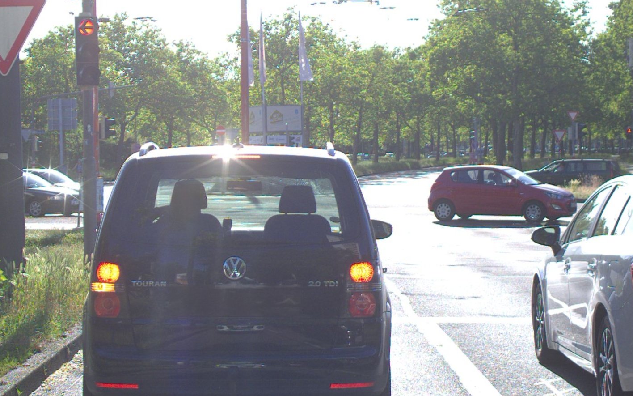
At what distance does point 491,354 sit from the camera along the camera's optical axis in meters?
12.4

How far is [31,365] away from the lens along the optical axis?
10652 millimetres

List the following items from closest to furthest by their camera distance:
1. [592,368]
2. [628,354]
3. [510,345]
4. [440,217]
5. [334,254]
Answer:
1. [334,254]
2. [628,354]
3. [592,368]
4. [510,345]
5. [440,217]

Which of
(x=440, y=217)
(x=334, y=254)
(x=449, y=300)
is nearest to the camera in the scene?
(x=334, y=254)

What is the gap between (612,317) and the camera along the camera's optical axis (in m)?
9.39

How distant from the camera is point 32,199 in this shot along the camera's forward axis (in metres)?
48.1

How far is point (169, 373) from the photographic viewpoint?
7973 millimetres

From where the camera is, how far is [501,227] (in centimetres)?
3747

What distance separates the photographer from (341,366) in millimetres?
7981

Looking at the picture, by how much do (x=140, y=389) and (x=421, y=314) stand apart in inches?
310

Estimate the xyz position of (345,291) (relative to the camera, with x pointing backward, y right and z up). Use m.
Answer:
(-8.04, 0.15, -0.49)

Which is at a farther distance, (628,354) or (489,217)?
(489,217)

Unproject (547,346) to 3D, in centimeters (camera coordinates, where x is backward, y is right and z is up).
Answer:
(-1195, 179, -114)

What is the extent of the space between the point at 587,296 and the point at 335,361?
2.70 meters

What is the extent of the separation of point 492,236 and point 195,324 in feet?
86.1

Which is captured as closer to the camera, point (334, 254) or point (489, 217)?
point (334, 254)

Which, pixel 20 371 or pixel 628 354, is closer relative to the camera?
pixel 628 354

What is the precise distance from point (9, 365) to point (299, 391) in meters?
3.21

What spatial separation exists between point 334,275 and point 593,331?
261cm

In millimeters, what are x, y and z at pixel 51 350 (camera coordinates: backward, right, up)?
(-11304, -1964, -1121)

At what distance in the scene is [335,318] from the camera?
316 inches

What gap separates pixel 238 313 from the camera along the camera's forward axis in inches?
315

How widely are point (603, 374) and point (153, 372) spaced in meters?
3.20
